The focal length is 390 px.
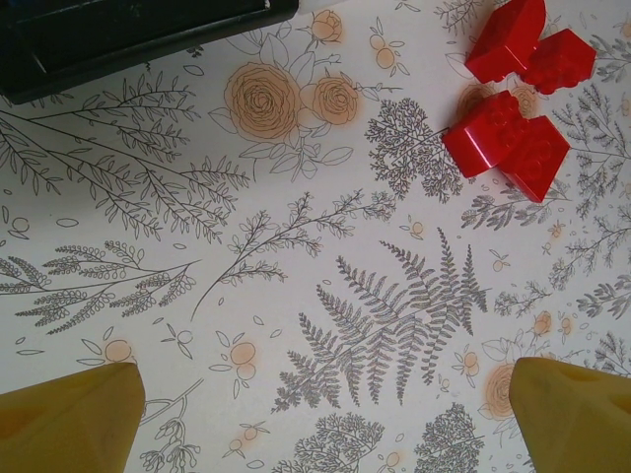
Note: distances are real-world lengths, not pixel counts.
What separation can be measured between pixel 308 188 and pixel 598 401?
0.160 meters

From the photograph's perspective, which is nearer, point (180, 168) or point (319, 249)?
point (180, 168)

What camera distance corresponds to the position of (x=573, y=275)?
0.297 metres

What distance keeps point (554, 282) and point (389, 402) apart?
0.160 metres

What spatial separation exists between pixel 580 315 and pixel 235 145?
29.3 cm

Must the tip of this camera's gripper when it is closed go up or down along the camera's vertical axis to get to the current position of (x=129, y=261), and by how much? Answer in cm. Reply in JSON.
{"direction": "up", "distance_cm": 2.3}

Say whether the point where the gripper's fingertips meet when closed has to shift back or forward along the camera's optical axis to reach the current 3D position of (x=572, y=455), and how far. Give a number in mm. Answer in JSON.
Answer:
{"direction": "back", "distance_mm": 21}

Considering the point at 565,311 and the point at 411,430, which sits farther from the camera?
the point at 565,311

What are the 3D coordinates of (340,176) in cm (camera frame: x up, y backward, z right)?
(3.4, -21.5, 1.2)

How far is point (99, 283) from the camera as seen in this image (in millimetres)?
170

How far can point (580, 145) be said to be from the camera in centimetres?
29.5

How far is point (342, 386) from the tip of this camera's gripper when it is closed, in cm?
13.7

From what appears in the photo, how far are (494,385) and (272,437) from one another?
16.1 centimetres

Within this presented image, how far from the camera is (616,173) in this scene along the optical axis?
31.4 centimetres

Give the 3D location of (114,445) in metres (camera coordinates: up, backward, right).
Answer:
(-0.046, -0.083, -0.045)

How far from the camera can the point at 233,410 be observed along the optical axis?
0.643 ft

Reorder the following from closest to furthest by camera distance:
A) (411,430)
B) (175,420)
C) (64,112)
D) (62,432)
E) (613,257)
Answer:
(62,432), (64,112), (175,420), (411,430), (613,257)

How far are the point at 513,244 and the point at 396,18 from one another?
0.554ft

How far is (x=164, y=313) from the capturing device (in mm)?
181

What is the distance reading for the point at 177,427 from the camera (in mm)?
186

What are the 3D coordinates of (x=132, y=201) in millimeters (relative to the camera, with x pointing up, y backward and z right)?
(16, -174, -85)

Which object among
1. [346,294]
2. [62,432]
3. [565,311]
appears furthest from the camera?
[565,311]

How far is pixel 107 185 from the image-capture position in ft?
0.559

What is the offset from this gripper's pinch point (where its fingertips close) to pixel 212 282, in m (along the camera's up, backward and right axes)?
(0.012, -0.096, -0.054)

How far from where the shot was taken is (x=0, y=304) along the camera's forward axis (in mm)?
156

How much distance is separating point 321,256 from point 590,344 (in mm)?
250

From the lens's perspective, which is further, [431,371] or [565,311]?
[565,311]
